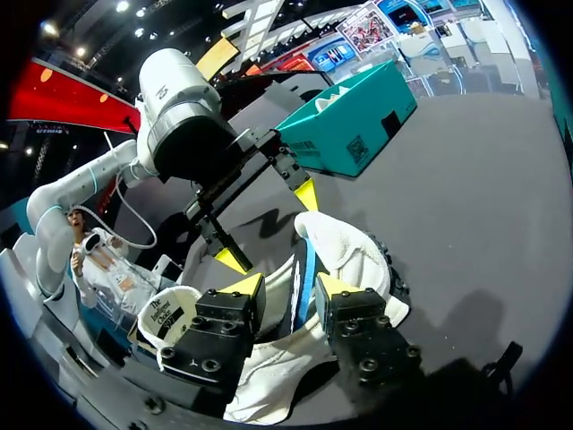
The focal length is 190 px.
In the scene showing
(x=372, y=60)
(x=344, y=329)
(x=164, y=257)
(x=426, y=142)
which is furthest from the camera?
(x=372, y=60)

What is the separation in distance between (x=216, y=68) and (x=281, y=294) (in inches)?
257.55

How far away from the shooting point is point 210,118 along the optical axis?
134 millimetres

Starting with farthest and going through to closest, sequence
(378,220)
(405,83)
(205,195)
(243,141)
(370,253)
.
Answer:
1. (405,83)
2. (378,220)
3. (205,195)
4. (243,141)
5. (370,253)

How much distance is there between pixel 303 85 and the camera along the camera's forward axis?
241.5cm

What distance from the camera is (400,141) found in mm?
324

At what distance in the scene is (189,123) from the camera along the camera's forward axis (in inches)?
4.70

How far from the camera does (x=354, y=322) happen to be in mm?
66

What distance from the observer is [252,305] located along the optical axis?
3.23 inches

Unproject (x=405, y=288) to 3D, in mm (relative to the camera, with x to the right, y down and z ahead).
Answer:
(107, 77, 141)

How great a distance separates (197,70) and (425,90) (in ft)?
18.74

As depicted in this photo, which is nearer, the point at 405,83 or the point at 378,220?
the point at 378,220

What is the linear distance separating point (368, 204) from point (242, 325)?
0.26 metres

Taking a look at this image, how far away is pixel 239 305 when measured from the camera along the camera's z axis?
0.07 meters

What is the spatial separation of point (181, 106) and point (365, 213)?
10.38 inches

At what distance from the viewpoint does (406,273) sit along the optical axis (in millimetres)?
159

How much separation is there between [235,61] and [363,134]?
22.714 feet

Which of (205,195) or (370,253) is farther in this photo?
(205,195)

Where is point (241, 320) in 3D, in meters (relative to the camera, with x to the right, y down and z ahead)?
(-0.021, 0.049, 0.070)

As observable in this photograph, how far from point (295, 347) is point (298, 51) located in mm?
7582

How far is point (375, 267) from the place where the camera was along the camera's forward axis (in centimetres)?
11.5

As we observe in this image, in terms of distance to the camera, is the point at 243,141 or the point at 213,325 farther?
the point at 243,141

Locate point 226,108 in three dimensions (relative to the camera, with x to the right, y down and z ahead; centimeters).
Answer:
(-86.9, -131.7, 222.2)
